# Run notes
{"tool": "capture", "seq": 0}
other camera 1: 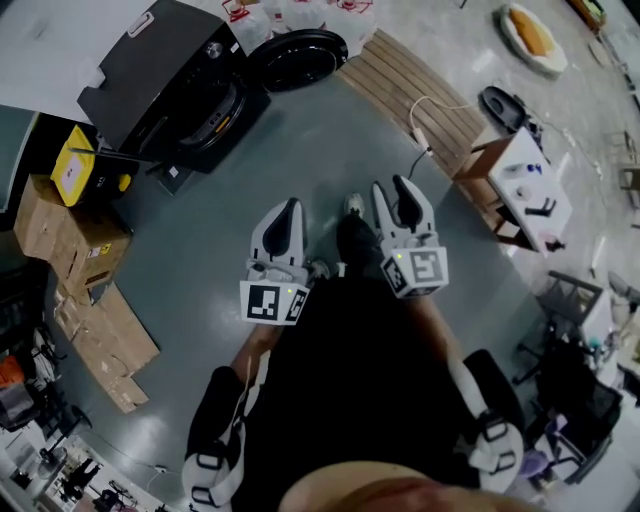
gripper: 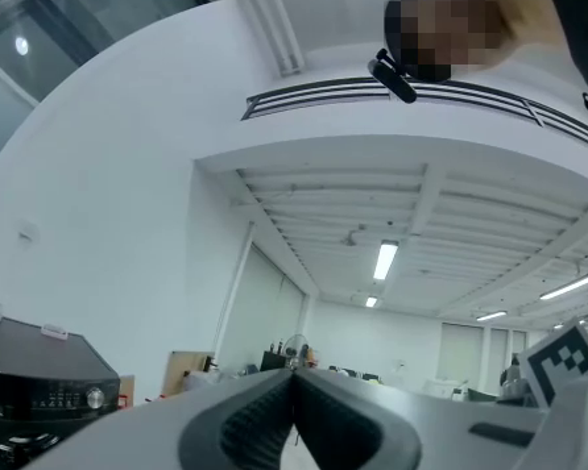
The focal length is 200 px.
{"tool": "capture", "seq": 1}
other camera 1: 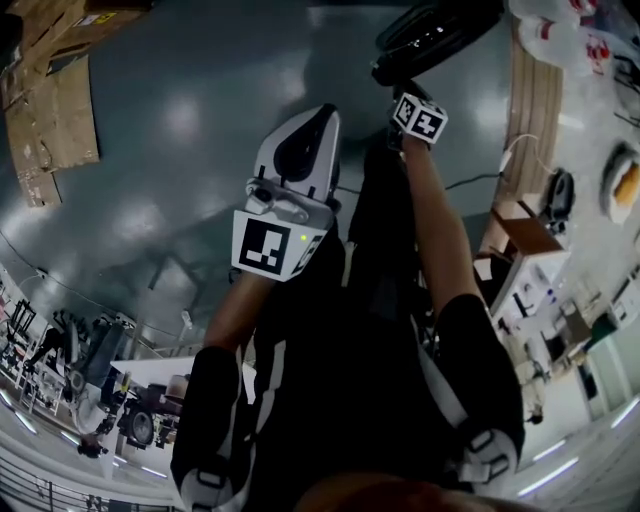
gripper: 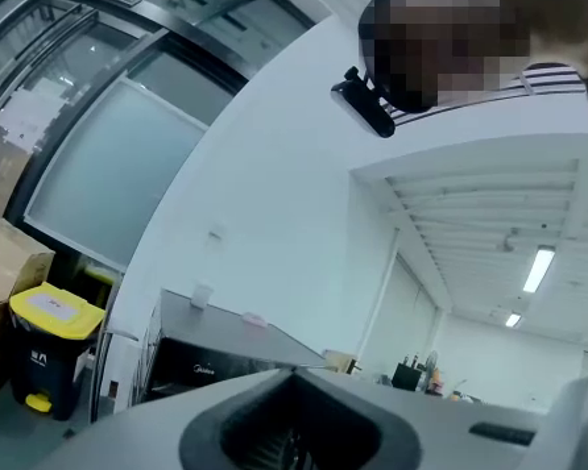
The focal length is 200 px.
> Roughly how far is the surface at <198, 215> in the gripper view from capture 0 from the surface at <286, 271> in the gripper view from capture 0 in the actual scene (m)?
2.63 m
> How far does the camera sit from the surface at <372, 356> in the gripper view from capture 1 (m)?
2.42 m
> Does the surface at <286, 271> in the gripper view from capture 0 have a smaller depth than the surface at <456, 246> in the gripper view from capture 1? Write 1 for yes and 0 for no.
0
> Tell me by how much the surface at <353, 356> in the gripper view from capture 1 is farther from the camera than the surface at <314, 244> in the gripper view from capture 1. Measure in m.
0.32 m
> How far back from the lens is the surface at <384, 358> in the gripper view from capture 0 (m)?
4.81 m
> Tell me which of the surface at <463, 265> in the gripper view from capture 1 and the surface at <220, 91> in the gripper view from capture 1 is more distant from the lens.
The surface at <463, 265> in the gripper view from capture 1
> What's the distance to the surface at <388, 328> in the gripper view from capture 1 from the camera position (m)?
2.69 m
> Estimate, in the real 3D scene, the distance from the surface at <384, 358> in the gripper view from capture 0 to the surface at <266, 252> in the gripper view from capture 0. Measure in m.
4.75 m
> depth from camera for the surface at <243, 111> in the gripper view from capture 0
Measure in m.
2.30 m
